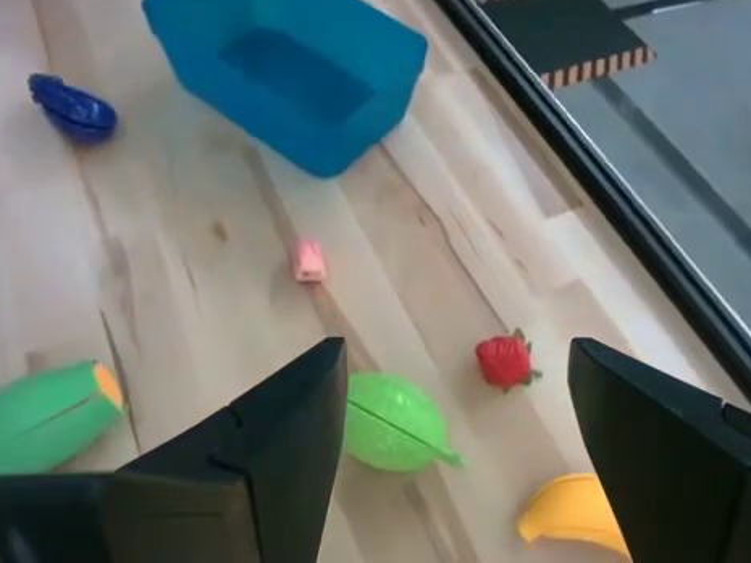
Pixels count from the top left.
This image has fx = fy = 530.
Which is it for the teal-blue tupperware to reach the yellow banana: farther from the camera, or closer to it?
Closer.

In which horizontal direction in the image must the teal-blue tupperware be moved to line up with the gripper?
Right.

Would advancing the gripper 7.8 cm along its pointing direction leave the fingertips short of the point level with the red strawberry at 504,362?
Yes.

